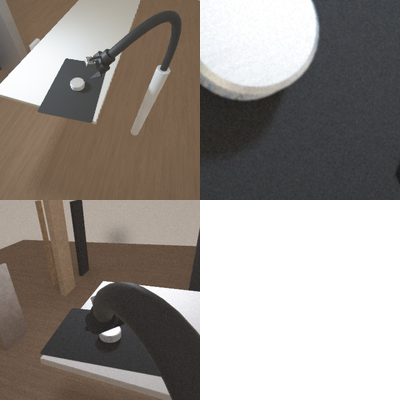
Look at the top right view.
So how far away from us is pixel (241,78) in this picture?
16.4 cm
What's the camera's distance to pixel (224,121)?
19.2 cm
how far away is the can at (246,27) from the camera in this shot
16.8 cm
